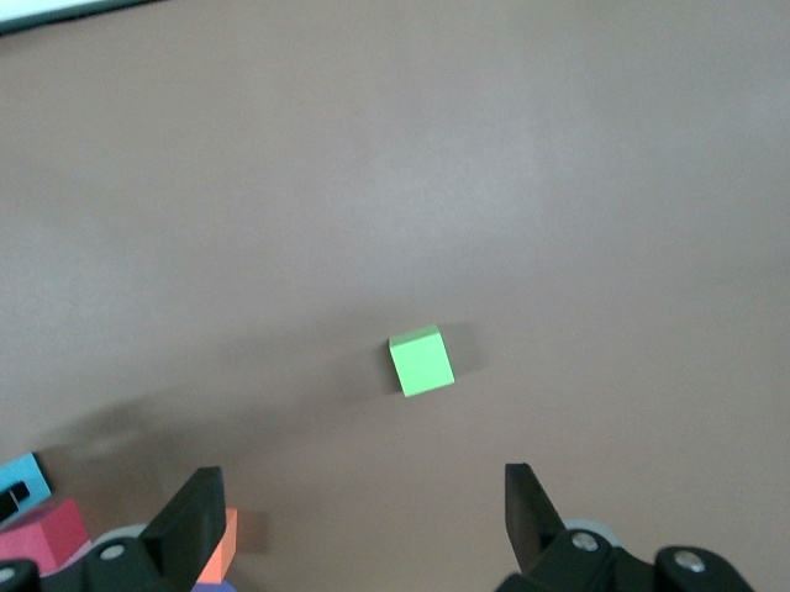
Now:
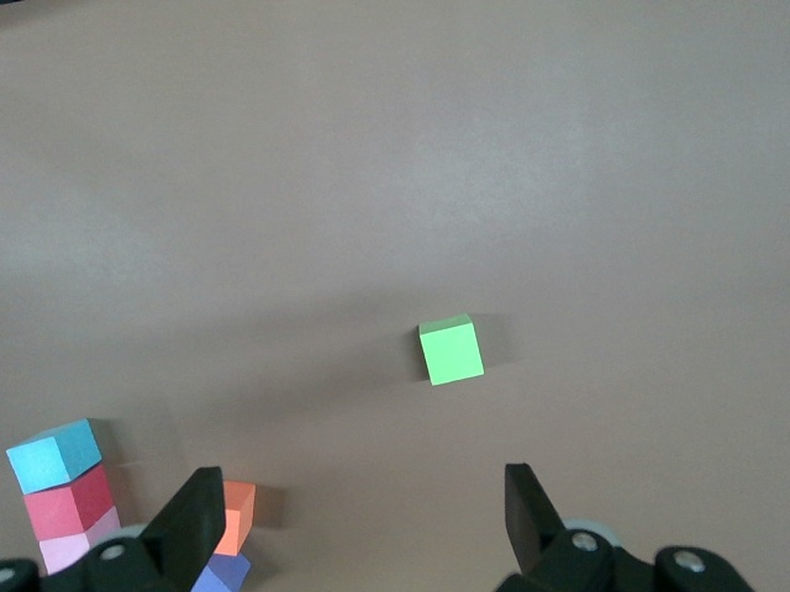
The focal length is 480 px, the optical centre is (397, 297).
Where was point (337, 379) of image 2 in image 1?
[312, 397]
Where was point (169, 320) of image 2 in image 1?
[140, 349]
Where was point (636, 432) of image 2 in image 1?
[606, 429]
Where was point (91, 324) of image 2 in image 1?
[60, 359]
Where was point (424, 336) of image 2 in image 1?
[394, 349]
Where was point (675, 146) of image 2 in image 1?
[620, 153]
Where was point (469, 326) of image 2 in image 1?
[437, 336]
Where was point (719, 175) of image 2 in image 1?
[662, 179]
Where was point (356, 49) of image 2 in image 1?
[311, 76]
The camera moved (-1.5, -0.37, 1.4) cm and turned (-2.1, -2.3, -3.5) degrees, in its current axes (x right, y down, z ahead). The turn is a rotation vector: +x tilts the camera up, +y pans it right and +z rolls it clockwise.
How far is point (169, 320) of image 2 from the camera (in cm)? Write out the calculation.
Match in image 1: (140, 349)
Lens distortion: small
With the camera's turn undone = (140, 349) rotated by (2.1, 2.3, 3.5) degrees = (163, 316)
Parallax in x = 163 − 169 = -6 px, too small to triangulate
Depth ≈ 59.5 cm
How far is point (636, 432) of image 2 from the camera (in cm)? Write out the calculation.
Match in image 1: (606, 429)
Lens distortion: small
With the camera's turn undone = (606, 429) rotated by (2.1, 2.3, 3.5) degrees = (619, 426)
Parallax in x = 619 − 636 = -17 px
Pixels from centre = 619 − 397 = 222 px
Depth = (focal length × move right − pixels from centre × move ahead) / parallax = (480 × (-1.5) − 222 × 1.4) / (-17) = (-720 − 310.8) / (-17) = -1030.8 / (-17) = 60.6 cm
